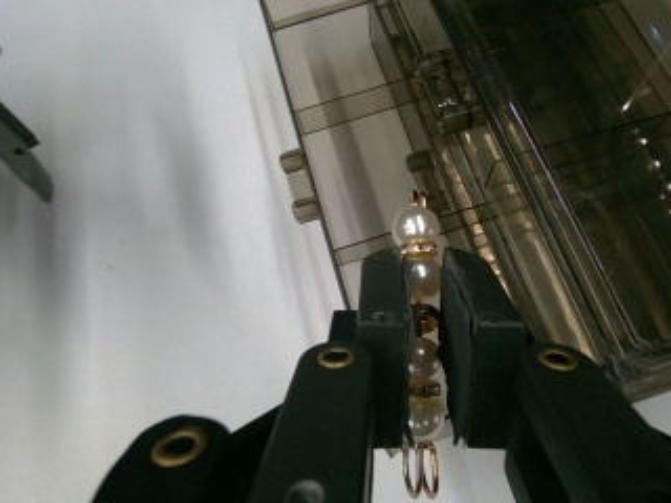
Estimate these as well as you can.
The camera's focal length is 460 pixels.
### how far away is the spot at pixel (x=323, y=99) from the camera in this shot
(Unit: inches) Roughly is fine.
Approximately 11 inches.

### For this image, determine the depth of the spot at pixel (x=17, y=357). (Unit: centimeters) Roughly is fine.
24 centimeters.

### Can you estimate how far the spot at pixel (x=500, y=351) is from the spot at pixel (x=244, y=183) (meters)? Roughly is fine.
It's about 0.22 meters.

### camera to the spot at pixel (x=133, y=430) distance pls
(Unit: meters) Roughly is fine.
Approximately 0.22 meters.

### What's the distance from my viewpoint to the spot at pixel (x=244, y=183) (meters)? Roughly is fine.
The spot at pixel (x=244, y=183) sits about 0.27 meters away.

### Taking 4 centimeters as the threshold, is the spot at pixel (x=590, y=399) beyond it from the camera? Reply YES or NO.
YES.

